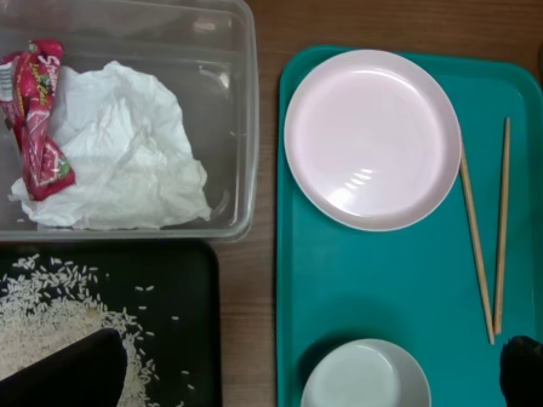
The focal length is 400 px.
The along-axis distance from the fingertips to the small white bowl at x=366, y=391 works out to 7.9 inches.
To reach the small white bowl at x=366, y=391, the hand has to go right.
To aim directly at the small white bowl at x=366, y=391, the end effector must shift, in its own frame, down.
